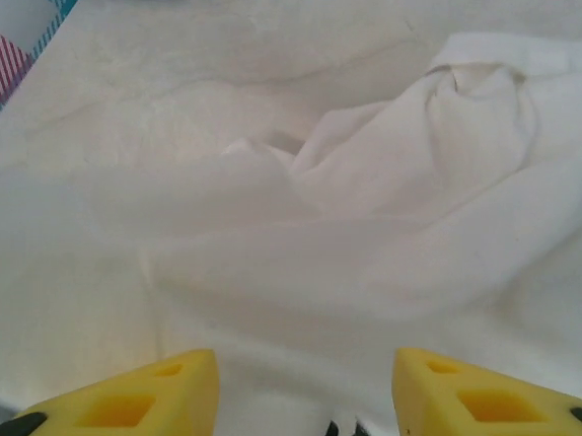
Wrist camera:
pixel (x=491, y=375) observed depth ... 7.3 cm
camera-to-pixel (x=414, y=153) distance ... 23.7 cm
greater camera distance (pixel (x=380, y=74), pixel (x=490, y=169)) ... pixel (x=380, y=74)
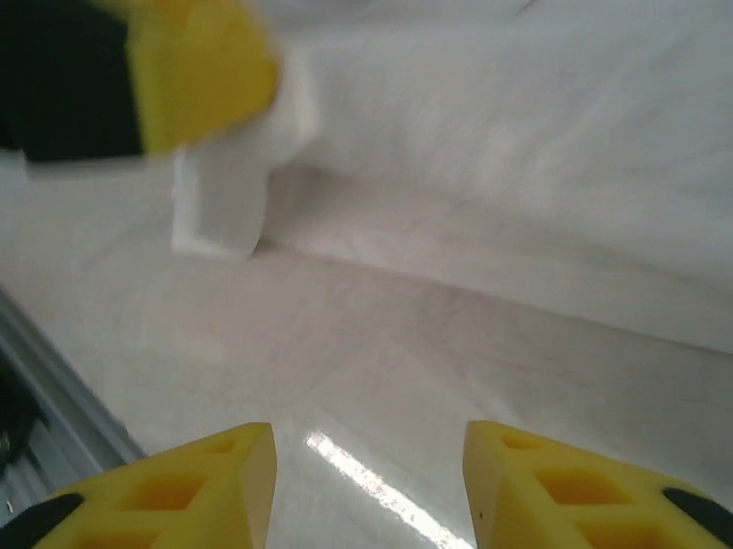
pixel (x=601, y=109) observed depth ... 18.5 cm
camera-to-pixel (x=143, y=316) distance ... 31.9 cm
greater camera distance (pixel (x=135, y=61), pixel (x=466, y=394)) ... pixel (x=466, y=394)
